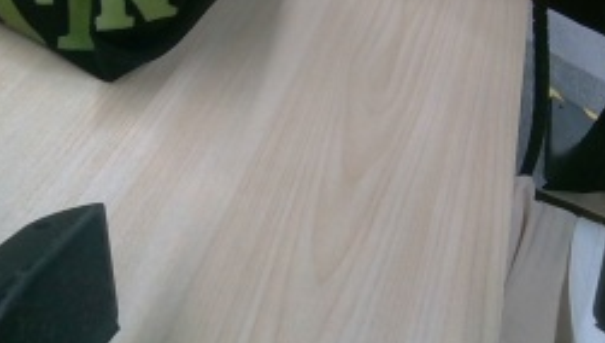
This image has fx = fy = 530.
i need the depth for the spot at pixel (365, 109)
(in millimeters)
222 millimeters
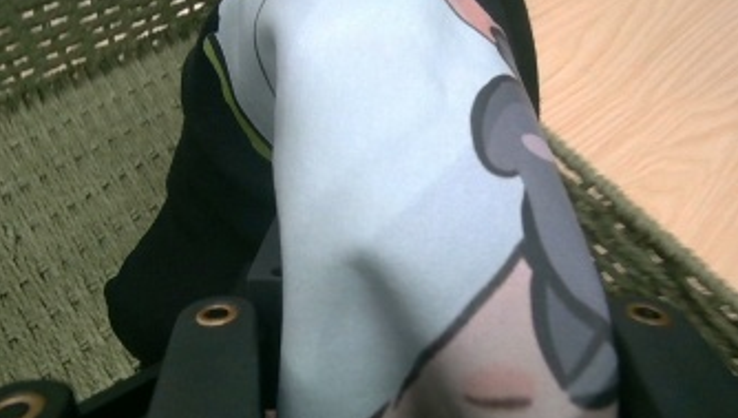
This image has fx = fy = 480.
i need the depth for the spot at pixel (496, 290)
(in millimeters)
63 millimeters
